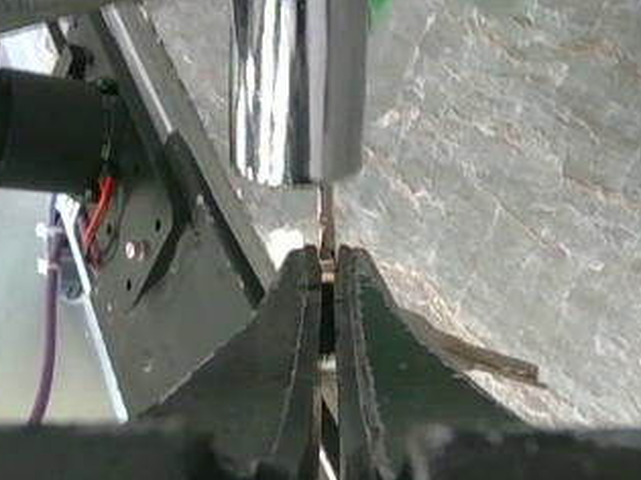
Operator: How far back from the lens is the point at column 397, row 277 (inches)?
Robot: I'd say 11.5 in.
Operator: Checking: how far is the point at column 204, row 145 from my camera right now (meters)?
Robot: 0.409 m.
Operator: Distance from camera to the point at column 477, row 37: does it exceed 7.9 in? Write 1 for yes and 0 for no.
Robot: 1
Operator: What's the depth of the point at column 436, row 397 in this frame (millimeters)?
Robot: Estimated at 85 mm.
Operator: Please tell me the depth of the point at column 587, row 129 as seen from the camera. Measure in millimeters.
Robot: I'd say 233 mm.
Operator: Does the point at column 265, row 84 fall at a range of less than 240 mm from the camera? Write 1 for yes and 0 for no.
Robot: 1
